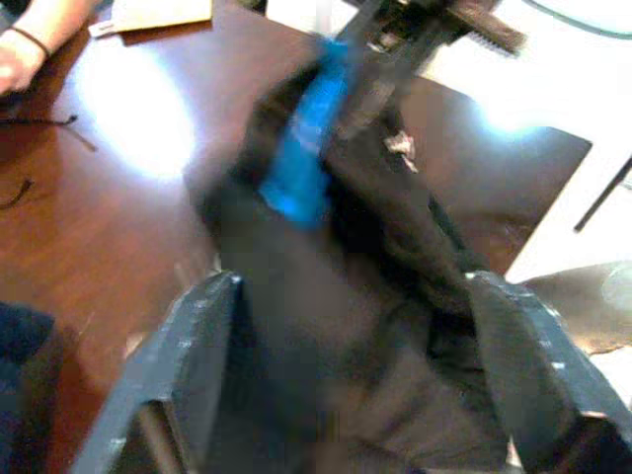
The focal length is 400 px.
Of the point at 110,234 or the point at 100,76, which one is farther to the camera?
the point at 100,76

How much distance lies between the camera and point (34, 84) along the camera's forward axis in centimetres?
52.3

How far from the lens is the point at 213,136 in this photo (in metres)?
0.438

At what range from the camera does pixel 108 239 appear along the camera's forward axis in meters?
0.373

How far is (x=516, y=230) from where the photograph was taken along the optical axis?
0.319 meters

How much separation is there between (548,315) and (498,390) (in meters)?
0.021

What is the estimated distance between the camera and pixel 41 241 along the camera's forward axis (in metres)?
0.380

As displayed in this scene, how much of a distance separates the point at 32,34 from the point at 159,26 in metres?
0.160

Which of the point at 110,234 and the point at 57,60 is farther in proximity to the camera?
the point at 57,60

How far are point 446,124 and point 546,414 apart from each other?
0.375 m

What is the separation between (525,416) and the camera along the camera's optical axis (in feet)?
0.256

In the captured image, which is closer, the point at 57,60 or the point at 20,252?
the point at 20,252

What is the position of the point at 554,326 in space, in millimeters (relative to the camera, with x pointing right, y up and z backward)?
(47, -19, -79)

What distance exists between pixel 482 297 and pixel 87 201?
40.9 centimetres

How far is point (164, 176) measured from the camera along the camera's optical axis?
1.348ft

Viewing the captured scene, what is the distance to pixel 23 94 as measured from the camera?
51.1 cm

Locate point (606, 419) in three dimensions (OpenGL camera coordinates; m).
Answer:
(0.045, -0.029, -0.061)

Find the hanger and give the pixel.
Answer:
(308, 148)
